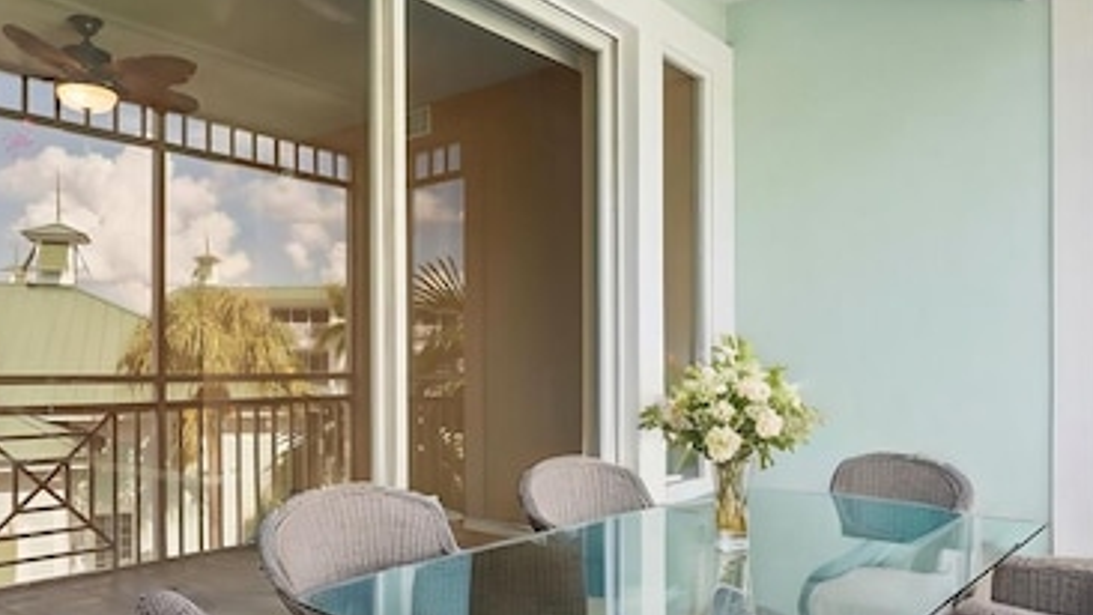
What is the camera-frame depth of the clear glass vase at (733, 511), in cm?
234.8
